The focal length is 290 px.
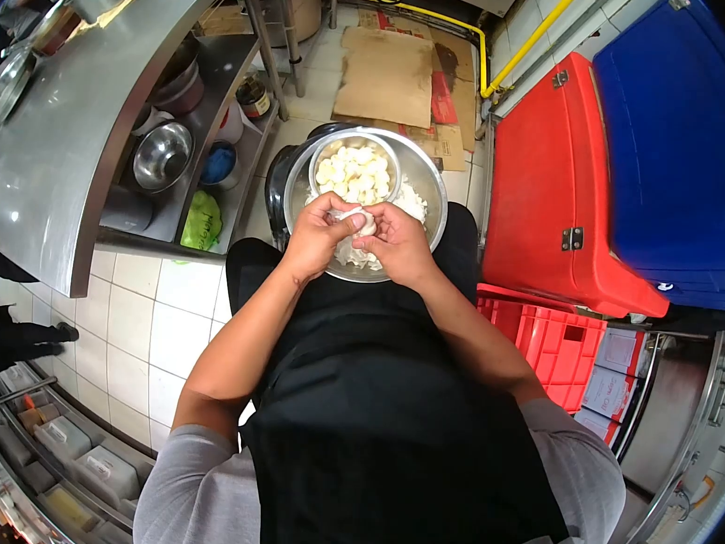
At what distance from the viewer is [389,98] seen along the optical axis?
110.8 cm

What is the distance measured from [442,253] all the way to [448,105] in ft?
3.135

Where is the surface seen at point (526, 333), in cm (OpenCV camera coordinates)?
(42.6, 15.8, 64.4)

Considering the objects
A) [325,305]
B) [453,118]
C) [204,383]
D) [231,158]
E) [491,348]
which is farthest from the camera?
[453,118]

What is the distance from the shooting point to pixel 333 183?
1.754 ft

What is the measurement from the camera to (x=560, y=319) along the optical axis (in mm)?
630

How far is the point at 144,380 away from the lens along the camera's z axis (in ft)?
3.121

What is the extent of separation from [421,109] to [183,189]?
1.040 metres

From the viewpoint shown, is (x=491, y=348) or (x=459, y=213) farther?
(x=459, y=213)

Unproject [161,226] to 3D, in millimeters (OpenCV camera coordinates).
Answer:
(-444, -101, 520)

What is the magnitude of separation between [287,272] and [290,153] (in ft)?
1.105

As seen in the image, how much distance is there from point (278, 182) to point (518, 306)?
681 millimetres

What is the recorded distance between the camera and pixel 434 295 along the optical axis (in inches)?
16.18

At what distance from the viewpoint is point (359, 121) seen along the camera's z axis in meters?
1.127

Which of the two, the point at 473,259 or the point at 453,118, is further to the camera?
the point at 453,118

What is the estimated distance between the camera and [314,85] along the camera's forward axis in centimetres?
110.6

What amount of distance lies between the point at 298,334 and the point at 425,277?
213 millimetres

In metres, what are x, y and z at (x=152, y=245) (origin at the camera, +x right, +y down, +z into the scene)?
(-0.403, -0.051, 0.445)

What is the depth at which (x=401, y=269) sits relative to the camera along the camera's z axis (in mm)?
410

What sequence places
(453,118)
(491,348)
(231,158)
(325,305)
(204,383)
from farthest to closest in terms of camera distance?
1. (453,118)
2. (231,158)
3. (325,305)
4. (491,348)
5. (204,383)

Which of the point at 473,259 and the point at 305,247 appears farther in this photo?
the point at 473,259

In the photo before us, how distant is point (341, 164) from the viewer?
0.542 metres

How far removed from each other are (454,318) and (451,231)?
0.811 ft
